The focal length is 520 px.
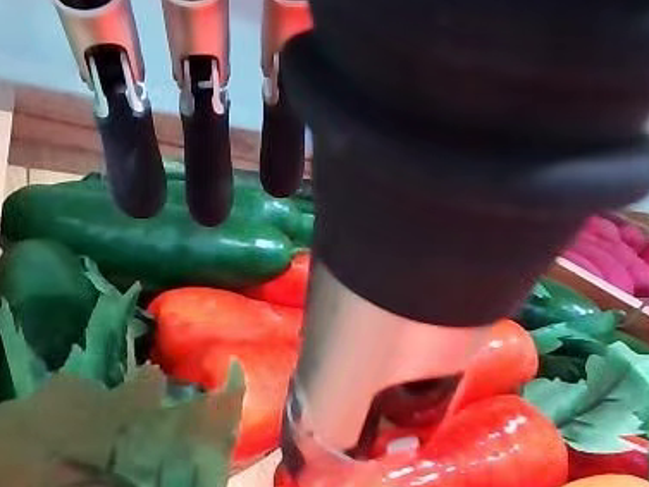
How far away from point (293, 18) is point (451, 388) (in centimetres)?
9.0

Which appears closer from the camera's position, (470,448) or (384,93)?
(384,93)

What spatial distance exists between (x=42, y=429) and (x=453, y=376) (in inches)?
2.83

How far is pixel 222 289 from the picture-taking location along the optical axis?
24.5 centimetres

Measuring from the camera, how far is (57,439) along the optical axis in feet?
0.295

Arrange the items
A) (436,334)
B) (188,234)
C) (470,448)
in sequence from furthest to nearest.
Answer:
(188,234) → (470,448) → (436,334)

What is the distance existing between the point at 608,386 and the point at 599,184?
196mm

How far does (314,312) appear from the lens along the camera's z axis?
0.083 m

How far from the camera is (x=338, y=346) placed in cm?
8.1

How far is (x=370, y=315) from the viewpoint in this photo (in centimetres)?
7.5

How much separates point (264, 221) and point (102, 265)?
8.4 cm

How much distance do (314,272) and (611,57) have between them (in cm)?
4.6

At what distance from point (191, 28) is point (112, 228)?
132 mm

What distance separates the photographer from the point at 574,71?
0.050m

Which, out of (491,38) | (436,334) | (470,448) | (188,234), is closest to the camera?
(491,38)

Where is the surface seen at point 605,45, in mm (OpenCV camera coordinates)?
(24, -17, 49)

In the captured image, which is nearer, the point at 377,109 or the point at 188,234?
the point at 377,109

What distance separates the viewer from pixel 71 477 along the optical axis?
9.2cm

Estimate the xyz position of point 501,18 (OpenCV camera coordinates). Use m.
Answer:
(0.015, -0.020, 0.047)

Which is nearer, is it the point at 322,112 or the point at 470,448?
the point at 322,112

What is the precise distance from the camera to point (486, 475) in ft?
0.562

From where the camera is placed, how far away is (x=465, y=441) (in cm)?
17.8

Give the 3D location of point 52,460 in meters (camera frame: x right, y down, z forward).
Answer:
(-0.050, 0.040, 0.090)
